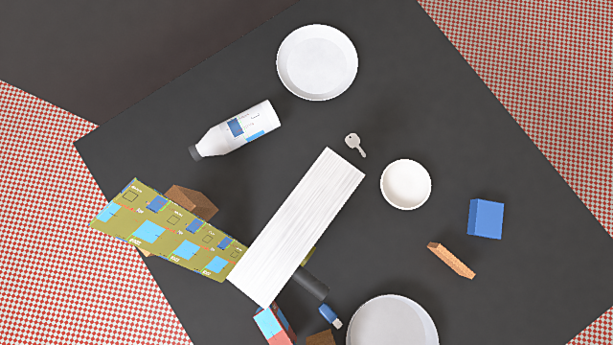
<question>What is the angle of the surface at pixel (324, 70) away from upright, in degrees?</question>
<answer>90°</answer>
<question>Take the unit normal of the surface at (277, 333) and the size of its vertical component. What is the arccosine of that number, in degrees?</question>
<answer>0°</answer>
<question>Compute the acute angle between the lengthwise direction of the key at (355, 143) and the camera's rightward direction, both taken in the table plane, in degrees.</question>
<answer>54°</answer>
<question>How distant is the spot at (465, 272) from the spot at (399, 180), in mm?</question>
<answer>186 millimeters</answer>
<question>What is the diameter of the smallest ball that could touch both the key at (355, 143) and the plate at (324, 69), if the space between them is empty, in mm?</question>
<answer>74 millimeters</answer>
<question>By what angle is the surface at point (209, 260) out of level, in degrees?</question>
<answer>54°</answer>
